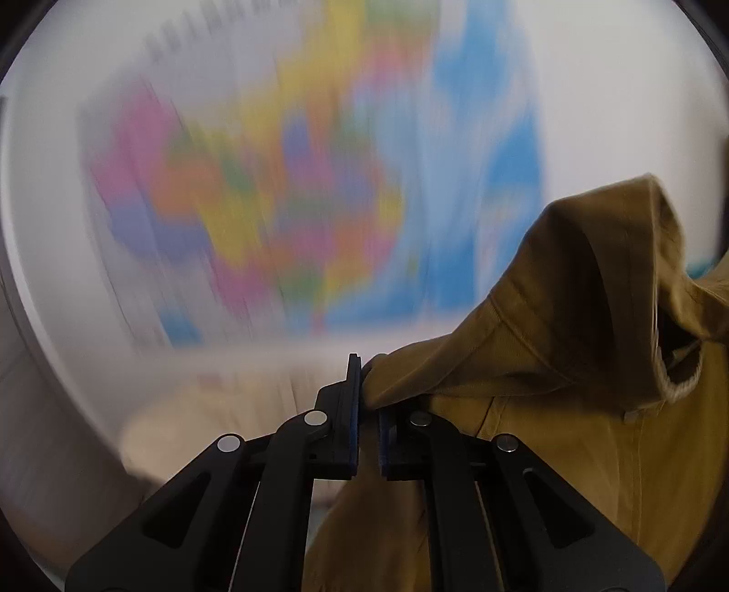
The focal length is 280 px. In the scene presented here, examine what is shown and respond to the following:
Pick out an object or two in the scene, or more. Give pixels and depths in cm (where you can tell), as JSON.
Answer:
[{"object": "wall map", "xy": [310, 182], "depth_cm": 37.5}, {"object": "mustard shirt", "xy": [570, 364]}]

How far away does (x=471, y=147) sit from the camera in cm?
34.3

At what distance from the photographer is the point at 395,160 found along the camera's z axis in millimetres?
357

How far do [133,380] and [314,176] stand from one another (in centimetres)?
79.3

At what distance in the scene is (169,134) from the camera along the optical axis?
0.328 metres

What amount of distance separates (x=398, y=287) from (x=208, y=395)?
0.415m

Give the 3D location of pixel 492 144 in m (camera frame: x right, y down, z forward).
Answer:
(0.187, -0.223, 0.339)

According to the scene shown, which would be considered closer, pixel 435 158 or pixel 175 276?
pixel 435 158

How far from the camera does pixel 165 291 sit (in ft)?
1.555

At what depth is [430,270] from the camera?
432 millimetres

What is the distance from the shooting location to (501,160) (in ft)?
1.147

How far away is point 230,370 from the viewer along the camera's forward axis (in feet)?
1.741

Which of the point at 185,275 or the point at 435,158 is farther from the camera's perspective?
the point at 185,275

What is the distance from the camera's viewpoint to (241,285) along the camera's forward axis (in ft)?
1.506

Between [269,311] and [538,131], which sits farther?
[269,311]

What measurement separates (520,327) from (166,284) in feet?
1.957

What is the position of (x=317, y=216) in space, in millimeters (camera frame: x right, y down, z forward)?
(-70, -118, 398)

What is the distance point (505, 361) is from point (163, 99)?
1.874 feet
